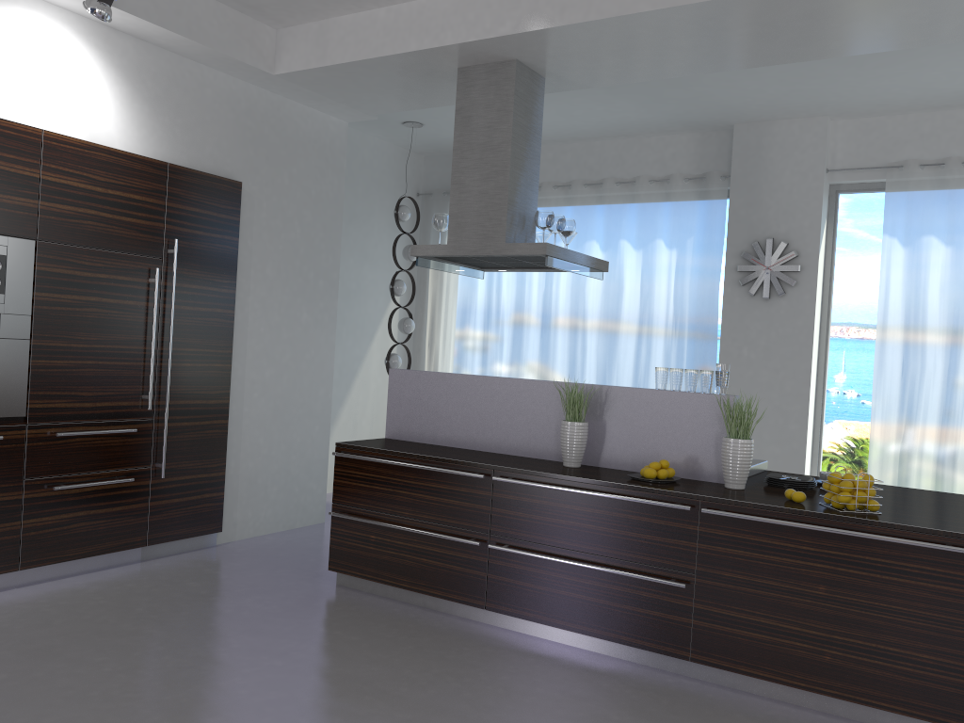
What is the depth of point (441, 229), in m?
5.375
